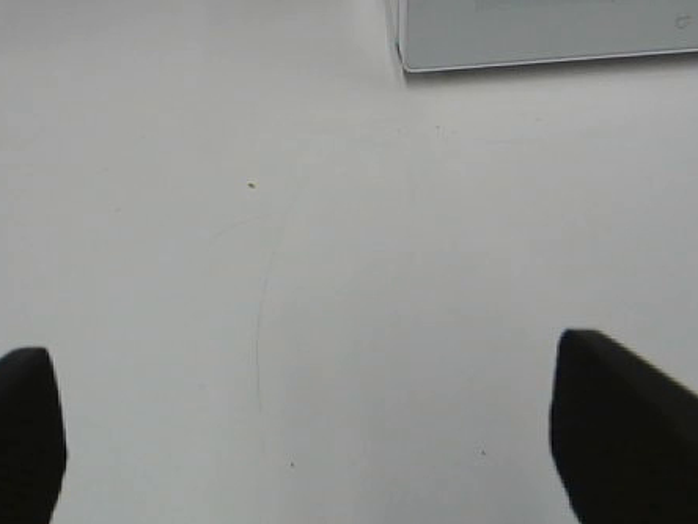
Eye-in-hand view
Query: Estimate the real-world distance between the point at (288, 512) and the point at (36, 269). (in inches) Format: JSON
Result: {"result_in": 8.6}
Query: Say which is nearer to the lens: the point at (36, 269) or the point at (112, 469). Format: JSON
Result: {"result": "point at (112, 469)"}
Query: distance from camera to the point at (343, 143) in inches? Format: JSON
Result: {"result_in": 20.3}
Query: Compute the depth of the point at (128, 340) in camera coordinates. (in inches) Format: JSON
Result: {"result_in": 17.0}
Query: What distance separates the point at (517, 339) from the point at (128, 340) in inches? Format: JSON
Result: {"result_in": 8.4}
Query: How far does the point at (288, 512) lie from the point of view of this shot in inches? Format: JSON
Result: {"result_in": 14.6}
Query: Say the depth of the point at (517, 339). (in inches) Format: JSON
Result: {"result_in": 16.6}
